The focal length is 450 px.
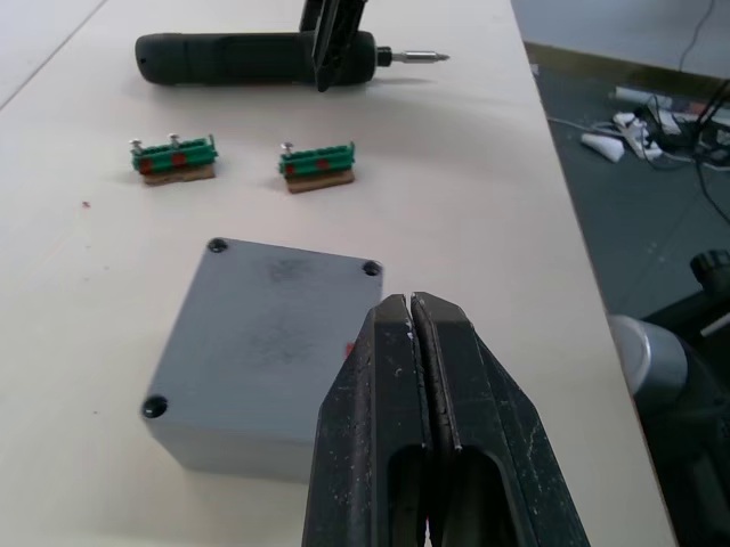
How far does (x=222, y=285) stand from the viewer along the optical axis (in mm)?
160

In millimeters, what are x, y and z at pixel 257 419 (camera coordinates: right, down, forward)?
(-32, 44, 132)

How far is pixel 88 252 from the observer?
8.91 inches

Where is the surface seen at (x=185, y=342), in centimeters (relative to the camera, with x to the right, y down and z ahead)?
(-5.8, 2.3, 14.5)

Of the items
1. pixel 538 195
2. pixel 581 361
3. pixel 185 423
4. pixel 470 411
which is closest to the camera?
pixel 470 411

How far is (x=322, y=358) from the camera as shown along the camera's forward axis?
5.75 inches

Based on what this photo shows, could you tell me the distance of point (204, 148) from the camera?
0.861ft

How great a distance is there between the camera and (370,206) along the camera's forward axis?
26.9 centimetres

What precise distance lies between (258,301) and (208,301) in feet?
0.06

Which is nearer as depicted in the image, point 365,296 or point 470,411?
point 470,411

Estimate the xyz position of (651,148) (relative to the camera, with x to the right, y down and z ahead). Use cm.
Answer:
(88.9, -38.3, 137.5)

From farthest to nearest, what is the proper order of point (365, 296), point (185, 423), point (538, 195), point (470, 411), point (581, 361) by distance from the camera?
point (538, 195), point (581, 361), point (365, 296), point (185, 423), point (470, 411)

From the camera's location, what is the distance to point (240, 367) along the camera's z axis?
141 millimetres

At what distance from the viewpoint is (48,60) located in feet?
1.07

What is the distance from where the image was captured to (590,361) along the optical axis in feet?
0.73

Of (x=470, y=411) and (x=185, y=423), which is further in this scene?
(x=185, y=423)

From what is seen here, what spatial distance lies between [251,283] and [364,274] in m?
0.04

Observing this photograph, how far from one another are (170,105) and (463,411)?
12.42 inches

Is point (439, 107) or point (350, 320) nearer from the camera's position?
point (350, 320)

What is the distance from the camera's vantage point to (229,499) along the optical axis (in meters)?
0.17

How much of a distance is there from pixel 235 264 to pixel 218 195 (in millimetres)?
111

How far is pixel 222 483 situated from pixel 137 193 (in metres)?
0.17

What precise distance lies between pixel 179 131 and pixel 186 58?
0.172 feet
